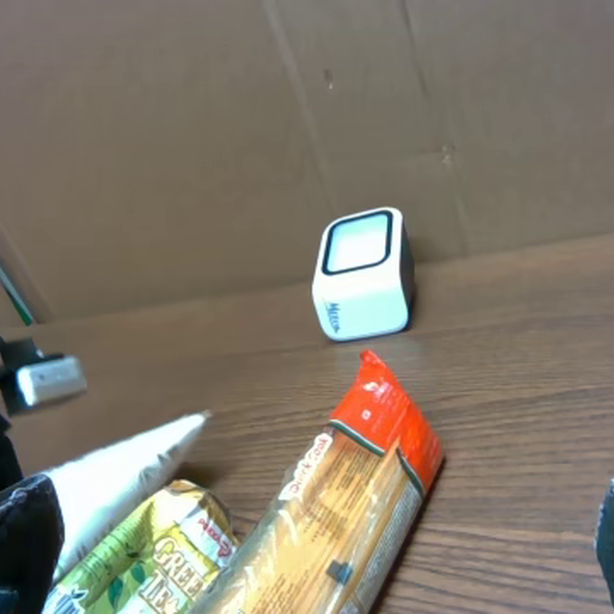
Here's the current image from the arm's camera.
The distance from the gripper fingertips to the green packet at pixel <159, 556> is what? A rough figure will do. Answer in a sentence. The fingertips are 10 in from the green packet at pixel <159, 556>.
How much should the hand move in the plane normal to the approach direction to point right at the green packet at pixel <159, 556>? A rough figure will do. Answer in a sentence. To center the green packet at pixel <159, 556> on the tool axis, the gripper moves 4 in left and 8 in down.
